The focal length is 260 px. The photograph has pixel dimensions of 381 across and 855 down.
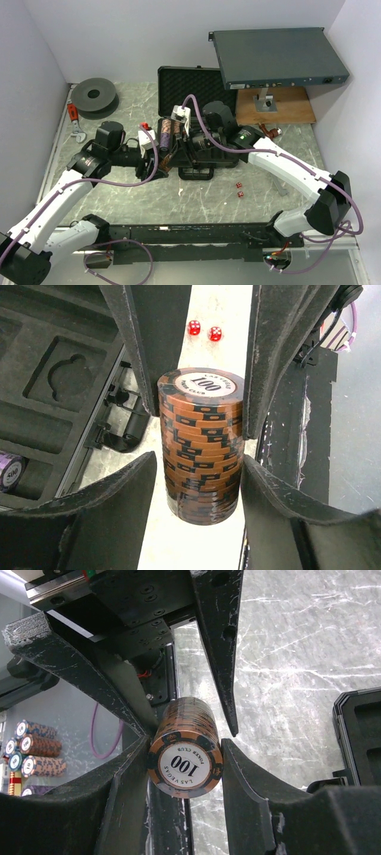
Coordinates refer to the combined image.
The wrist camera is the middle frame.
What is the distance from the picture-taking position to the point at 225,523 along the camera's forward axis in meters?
0.348

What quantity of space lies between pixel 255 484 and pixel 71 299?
1.227 ft

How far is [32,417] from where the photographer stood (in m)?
0.318

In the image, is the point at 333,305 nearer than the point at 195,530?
No

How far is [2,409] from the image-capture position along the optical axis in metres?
0.316

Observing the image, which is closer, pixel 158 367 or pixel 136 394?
pixel 158 367

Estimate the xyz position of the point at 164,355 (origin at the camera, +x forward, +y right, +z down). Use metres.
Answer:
(0.114, -0.011, -0.032)

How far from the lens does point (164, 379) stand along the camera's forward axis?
111mm

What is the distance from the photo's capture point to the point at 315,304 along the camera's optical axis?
100 mm

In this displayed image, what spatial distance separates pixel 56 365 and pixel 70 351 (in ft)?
0.080

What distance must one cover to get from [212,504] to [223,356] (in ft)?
1.162

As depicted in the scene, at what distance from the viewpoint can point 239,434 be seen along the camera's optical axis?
0.105m

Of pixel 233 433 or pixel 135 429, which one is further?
pixel 135 429

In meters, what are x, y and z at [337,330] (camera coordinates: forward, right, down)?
(0.494, 0.294, -0.195)

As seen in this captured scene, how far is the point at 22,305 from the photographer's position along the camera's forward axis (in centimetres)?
36.5

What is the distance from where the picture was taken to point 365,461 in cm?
41.1

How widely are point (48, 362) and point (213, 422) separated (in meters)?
0.314
